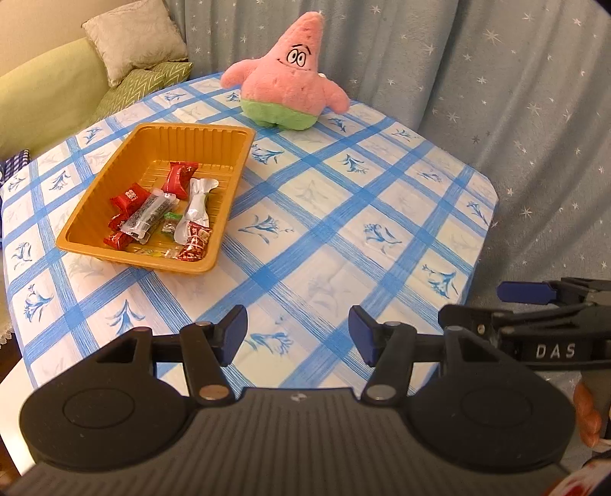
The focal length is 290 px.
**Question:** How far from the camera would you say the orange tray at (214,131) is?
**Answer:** 422 mm.

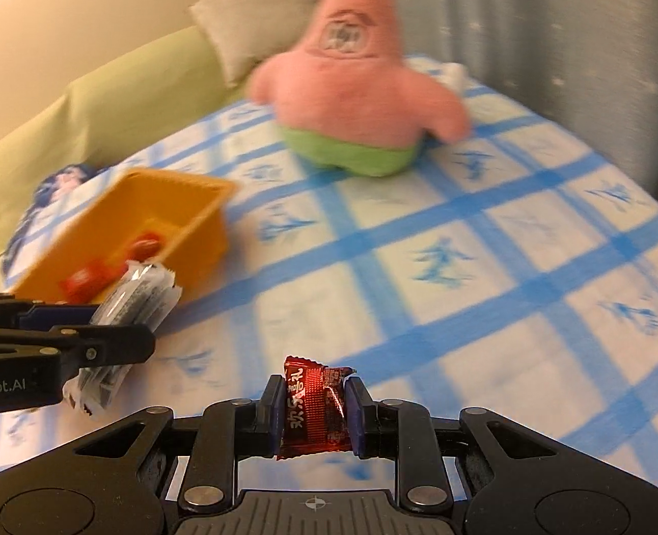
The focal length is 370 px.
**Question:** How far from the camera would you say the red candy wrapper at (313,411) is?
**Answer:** 128 mm.

